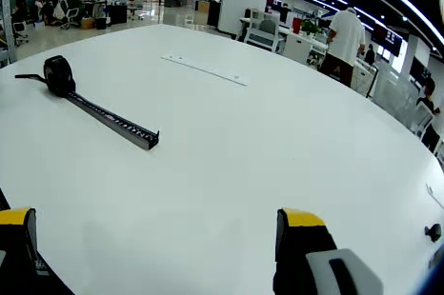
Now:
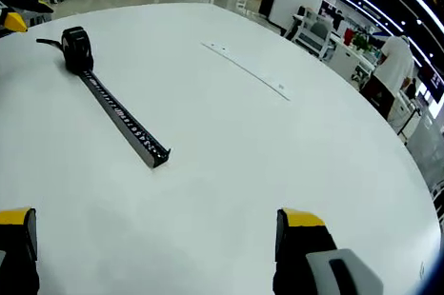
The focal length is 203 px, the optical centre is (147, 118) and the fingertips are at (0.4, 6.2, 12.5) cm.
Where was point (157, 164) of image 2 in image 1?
[151, 146]
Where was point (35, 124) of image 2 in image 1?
[36, 138]
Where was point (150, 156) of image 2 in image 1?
[144, 141]
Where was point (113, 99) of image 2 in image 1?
[101, 108]
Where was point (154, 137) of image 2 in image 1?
[143, 127]
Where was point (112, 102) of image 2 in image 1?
[101, 111]
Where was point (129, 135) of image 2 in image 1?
[121, 131]
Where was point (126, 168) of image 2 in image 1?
[123, 155]
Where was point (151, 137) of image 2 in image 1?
[140, 128]
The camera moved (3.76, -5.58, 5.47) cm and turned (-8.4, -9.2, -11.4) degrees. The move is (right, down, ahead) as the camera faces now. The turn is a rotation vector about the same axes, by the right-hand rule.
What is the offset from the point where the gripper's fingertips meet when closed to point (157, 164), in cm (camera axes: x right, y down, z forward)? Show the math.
Same point in image 1: (151, 146)
Lens distortion: small
Corrected for the turn = (151, 146) rotated by (8.4, 9.2, 11.4) degrees = (181, 120)
Disparity in y = 120 - 164 = -44 px
Pixels from centre = 120 - 118 = 2 px
Depth = (focal length · move down - pixels from centre · move ahead) / disparity = (203 · (-5.58) - 2 · 5.47) / (-44) = (-1132.74 - 10.94) / (-44) = -1143.68 / (-44) = 26.0 cm
Right of the camera ≈ 1.3 cm
Down from the camera ≈ 6.1 cm
Offset = (right, down, depth) - fingertips = (1.3, 6.1, 26.0) - (0.4, 6.2, 12.5) = (0.9, -0.1, 13.5) cm
Between the fingers? no
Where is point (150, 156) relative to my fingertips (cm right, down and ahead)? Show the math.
Same point in image 1: (144, 141)
Lens distortion: small
Corrected for the turn = (144, 141) rotated by (8.4, 9.2, 11.4) degrees = (175, 114)
Disparity in y = 114 - 156 = -42 px
Pixels from centre = 114 - 118 = -4 px
Depth = (focal length · move down - pixels from centre · move ahead) / disparity = (203 · (-5.58) - (-4) · 5.47) / (-42) = (-1132.74 - (-21.88)) / (-42) = -1110.86 / (-42) = 26.4 cm
Right of the camera ≈ 0.3 cm
Down from the camera ≈ 5.1 cm
Offset = (right, down, depth) - fingertips = (0.3, 5.1, 26.4) - (0.4, 6.2, 12.5) = (-0.1, -1.1, 13.9) cm
Between the fingers? no
